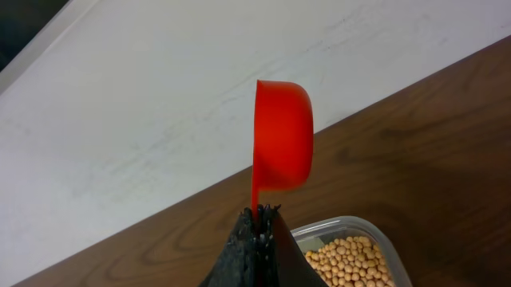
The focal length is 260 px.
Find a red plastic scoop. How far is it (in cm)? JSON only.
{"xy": [283, 118], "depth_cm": 9.7}
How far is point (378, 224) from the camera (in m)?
0.303
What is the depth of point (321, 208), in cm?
36.2
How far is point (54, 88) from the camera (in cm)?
40.6
